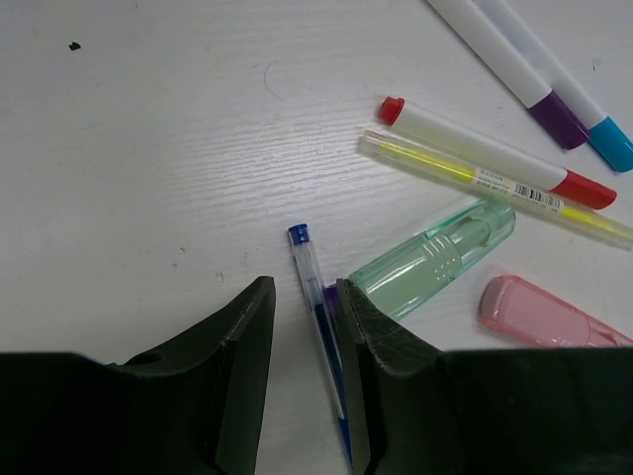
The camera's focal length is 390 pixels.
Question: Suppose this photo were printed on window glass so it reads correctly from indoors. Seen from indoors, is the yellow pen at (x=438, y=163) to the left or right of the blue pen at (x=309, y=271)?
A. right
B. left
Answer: A.

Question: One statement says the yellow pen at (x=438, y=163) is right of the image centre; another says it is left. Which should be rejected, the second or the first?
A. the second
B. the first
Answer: A.

